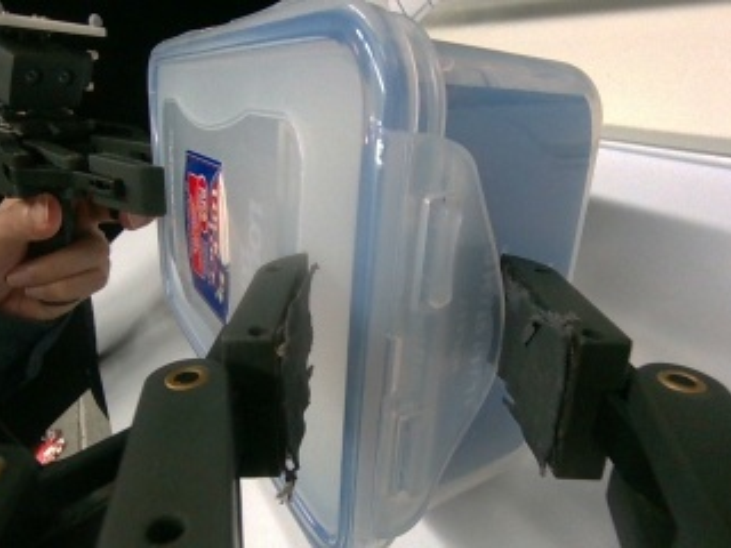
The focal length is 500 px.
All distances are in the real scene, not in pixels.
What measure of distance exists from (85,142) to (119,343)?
0.172 meters

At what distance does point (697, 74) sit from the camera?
0.213 m

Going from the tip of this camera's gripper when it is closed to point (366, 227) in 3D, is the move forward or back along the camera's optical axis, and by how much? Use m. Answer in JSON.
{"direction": "back", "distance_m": 0.032}

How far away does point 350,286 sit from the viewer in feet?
0.288

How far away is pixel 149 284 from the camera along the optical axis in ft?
1.379

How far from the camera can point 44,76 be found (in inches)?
10.39

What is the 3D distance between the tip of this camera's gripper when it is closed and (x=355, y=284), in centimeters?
2.8

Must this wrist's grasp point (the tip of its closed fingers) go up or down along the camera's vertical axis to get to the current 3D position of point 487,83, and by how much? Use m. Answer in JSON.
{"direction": "up", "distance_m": 0.042}

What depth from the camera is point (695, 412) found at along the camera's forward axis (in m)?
0.062

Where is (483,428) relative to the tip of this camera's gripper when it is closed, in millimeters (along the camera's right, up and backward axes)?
(24, -33, -16)

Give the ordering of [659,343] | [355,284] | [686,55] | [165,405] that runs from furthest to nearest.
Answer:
[686,55] → [659,343] → [355,284] → [165,405]

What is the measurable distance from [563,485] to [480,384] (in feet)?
0.252

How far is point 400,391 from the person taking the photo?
90 mm

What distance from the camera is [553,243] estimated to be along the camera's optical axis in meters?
0.126

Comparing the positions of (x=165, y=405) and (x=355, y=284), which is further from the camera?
(x=355, y=284)

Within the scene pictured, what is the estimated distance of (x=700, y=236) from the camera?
0.179 m

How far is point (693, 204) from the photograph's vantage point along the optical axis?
18.8 cm

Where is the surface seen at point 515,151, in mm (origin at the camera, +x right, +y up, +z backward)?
(30, 25, -101)

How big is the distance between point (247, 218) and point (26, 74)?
0.197 meters

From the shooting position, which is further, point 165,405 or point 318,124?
point 318,124

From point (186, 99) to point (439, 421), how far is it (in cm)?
15.7

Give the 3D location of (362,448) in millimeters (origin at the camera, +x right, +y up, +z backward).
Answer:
(-1, -32, -90)

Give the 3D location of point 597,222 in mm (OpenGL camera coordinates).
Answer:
(96, 21, -208)

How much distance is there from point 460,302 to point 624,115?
0.589 ft

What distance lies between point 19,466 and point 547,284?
0.081 metres

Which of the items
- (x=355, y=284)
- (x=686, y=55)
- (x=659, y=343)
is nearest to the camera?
(x=355, y=284)
